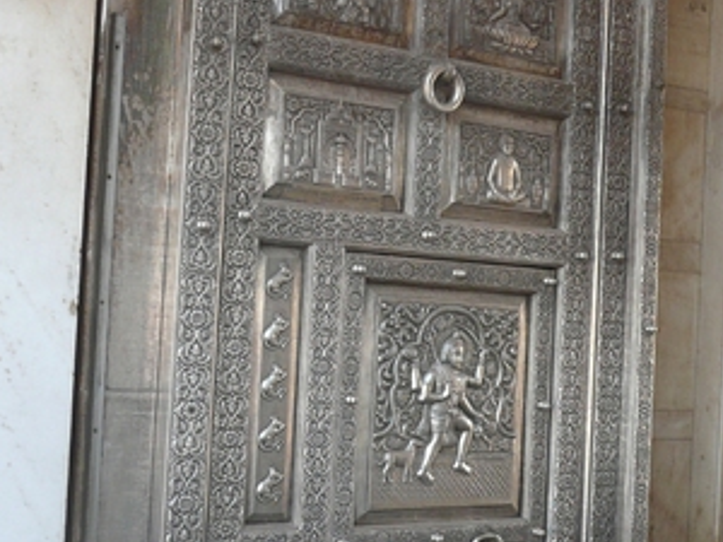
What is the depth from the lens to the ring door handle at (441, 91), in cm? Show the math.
Opposite edges: (445, 63), (445, 114)
Real size across the line of sight ~ 13.0 cm
Apparent size = 114 - 63 = 51 px
Focal length ~ 1170 px
Depth = focal length * real size / apparent size = 1170 * 13.0 / 51 = 298.2 cm
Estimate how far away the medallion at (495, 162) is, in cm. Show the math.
Opposite edges: (448, 169), (558, 169)
Real size across the line of sight ~ 29.0 cm
Apparent size = 558 - 448 = 110 px
Depth = focal length * real size / apparent size = 1170 * 29.0 / 110 = 308.5 cm
